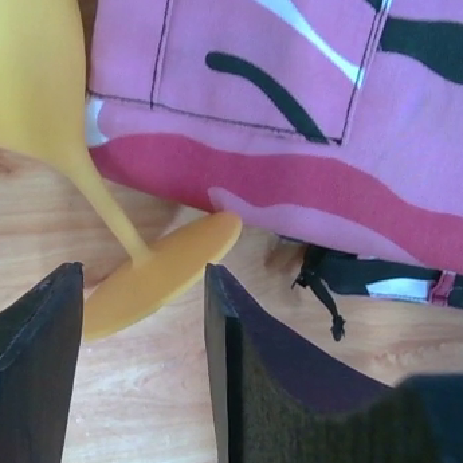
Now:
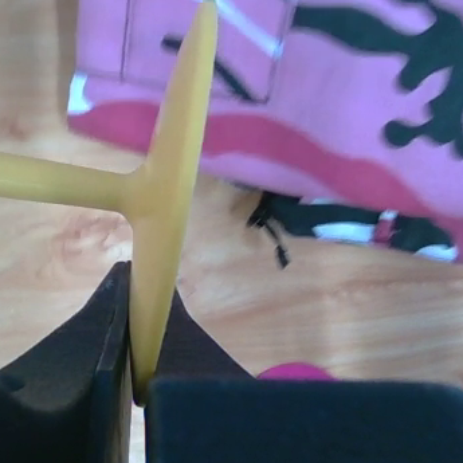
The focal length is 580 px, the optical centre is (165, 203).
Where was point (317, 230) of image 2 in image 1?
[370, 287]
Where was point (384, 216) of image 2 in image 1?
[447, 272]
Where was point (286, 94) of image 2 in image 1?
[364, 132]
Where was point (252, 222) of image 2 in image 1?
[297, 281]
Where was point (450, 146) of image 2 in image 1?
out of view
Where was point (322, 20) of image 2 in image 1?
[418, 40]
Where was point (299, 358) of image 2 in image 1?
hidden
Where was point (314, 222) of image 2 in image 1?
[369, 279]
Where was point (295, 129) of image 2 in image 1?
[371, 176]
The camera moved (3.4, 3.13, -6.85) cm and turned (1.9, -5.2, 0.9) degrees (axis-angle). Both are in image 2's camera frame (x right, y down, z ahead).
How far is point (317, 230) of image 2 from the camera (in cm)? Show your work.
Same point in image 1: (370, 287)
Lens distortion: small
Corrected for the turn = (370, 287) rotated by (-1.9, 5.2, -0.9) degrees = (434, 307)
Parallax in x = 434 - 317 = 117 px
Pixels from centre = 434 - 165 = 269 px
Depth = (focal length · move right - pixels from centre · move ahead) / parallax = (580 · 3.4 - 269 · (-6.85)) / 117 = (1972 - (-1842.65)) / 117 = 3814.65 / 117 = 32.6 cm
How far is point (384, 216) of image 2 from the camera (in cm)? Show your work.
Same point in image 1: (447, 272)
Lens distortion: small
Corrected for the turn = (447, 272) rotated by (-1.9, 5.2, -0.9) degrees = (518, 291)
Parallax in x = 518 - 384 = 134 px
Pixels from centre = 518 - 165 = 353 px
Depth = (focal length · move right - pixels from centre · move ahead) / parallax = (580 · 3.4 - 353 · (-6.85)) / 134 = (1972 - (-2418.05)) / 134 = 4390.05 / 134 = 32.8 cm
